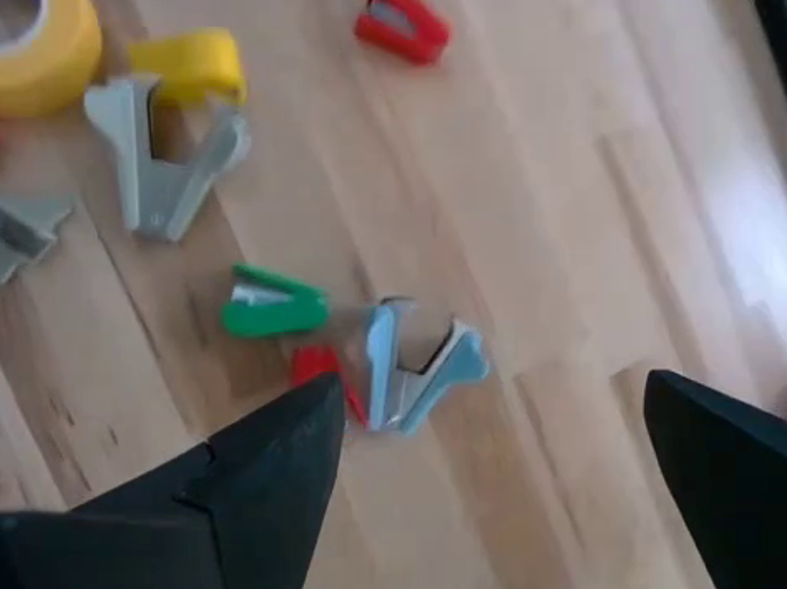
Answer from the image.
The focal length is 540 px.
Query: If the blue-handled staple remover near x=409, y=365 got shoved toward the small green stapler near x=279, y=306, would it move to the right from the camera's view?
Result: no
Query: Which direction, as seen by the camera, would carry the blue-handled staple remover near x=409, y=365 away from the small green stapler near x=279, y=306 rather than toward it: left or right?
Result: right
